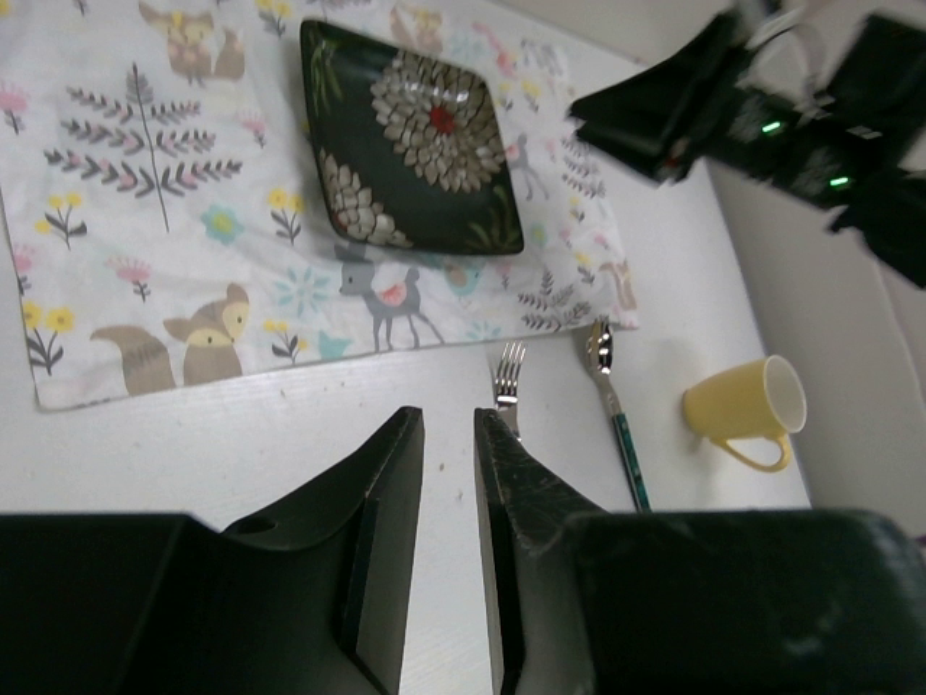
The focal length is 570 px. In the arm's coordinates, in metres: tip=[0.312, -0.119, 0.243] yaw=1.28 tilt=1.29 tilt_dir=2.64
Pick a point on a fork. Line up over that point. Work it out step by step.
Fork: at (512, 355)
Spot straight below the gripper: (229, 493)
Error right in the image ~ 0.225 m
Error up in the image ~ 0.131 m
Image right, in the arm's axes = (cos(yaw), sin(yaw)) = (cos(1.28), sin(1.28)) = (0.287, 0.958)
Image up, in the arm's axes = (-sin(yaw), cos(yaw)) = (-0.958, 0.287)
Move = error right * image right + error up * image up = 0.225 * (0.287, 0.958) + 0.131 * (-0.958, 0.287) = (-0.061, 0.253) m
New position = tip + move = (0.312, -0.119) + (-0.061, 0.253) = (0.251, 0.134) m
Distance to move = sqrt((-0.061)**2 + 0.253**2) = 0.260 m
Lined up already (within 0.02 m)? 0.260 >= 0.02, so no
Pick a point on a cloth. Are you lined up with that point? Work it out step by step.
Cloth: at (181, 259)
Spot straight below the gripper: (229, 493)
Error right in the image ~ -0.047 m
Error up in the image ~ 0.142 m
Image right, in the arm's axes = (cos(yaw), sin(yaw)) = (cos(1.28), sin(1.28)) = (0.287, 0.958)
Image up, in the arm's axes = (-sin(yaw), cos(yaw)) = (-0.958, 0.287)
Move = error right * image right + error up * image up = -0.047 * (0.287, 0.958) + 0.142 * (-0.958, 0.287) = (-0.150, -0.004) m
New position = tip + move = (0.312, -0.119) + (-0.150, -0.004) = (0.162, -0.123) m
Distance to move = sqrt((-0.150)**2 + (-0.004)**2) = 0.150 m
Lined up (within 0.02 m)? 0.150 >= 0.02, so no
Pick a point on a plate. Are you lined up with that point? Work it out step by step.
Plate: at (402, 126)
Spot straight below the gripper: (229, 493)
Error right in the image ~ 0.103 m
Error up in the image ~ 0.313 m
Image right, in the arm's axes = (cos(yaw), sin(yaw)) = (cos(1.28), sin(1.28)) = (0.287, 0.958)
Image up, in the arm's axes = (-sin(yaw), cos(yaw)) = (-0.958, 0.287)
Move = error right * image right + error up * image up = 0.103 * (0.287, 0.958) + 0.313 * (-0.958, 0.287) = (-0.270, 0.189) m
New position = tip + move = (0.312, -0.119) + (-0.270, 0.189) = (0.042, 0.070) m
Distance to move = sqrt((-0.270)**2 + 0.189**2) = 0.330 m
Lined up (within 0.02 m)? 0.330 >= 0.02, so no
